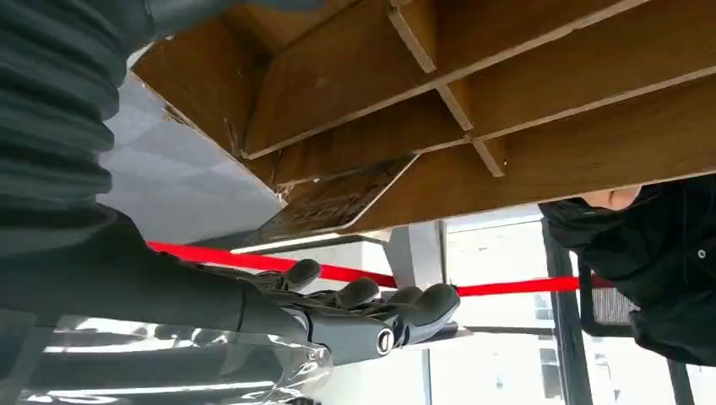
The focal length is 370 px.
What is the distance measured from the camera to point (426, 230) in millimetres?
1423

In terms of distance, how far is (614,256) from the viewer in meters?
0.599

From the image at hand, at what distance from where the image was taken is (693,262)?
1.795ft

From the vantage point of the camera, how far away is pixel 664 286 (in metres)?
0.580

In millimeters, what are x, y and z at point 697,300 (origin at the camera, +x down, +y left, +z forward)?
(146, -515, 551)

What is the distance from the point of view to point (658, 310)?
584mm

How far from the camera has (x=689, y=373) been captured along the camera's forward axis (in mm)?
2577

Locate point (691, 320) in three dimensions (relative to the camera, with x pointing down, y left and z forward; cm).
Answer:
(18.0, -52.1, 56.6)

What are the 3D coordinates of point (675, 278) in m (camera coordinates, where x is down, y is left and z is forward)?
(0.116, -0.499, 0.570)

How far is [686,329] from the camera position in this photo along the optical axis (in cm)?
57.2

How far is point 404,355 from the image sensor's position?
352.7cm

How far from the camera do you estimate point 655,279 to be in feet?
1.907
